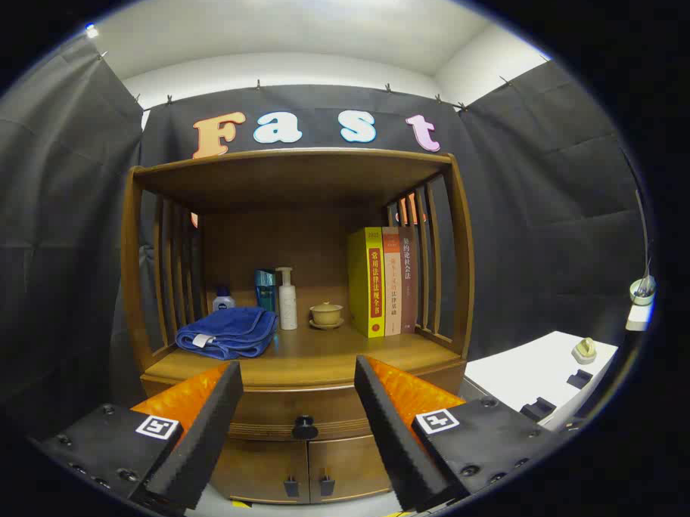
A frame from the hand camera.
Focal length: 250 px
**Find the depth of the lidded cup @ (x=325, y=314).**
Close to 0.679 meters.

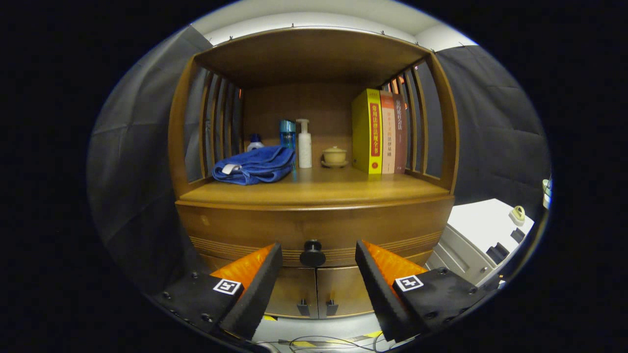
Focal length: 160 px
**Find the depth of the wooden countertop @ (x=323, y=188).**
Close to 0.331 meters.

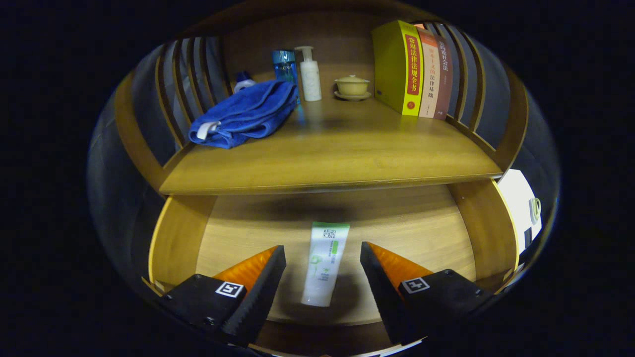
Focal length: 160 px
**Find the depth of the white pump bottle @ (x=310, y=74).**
Close to 0.369 meters.

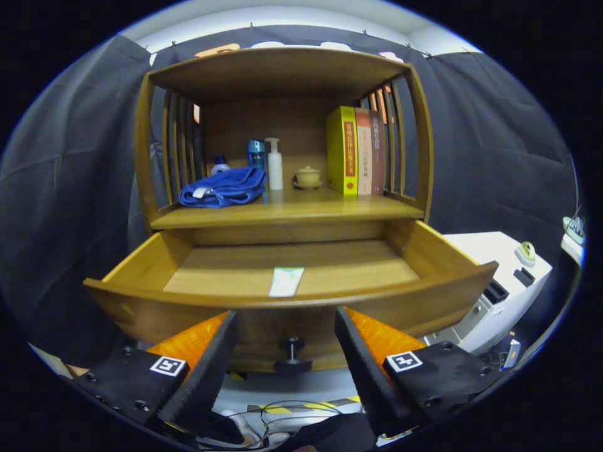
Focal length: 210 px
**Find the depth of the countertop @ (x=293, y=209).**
Close to 0.423 meters.

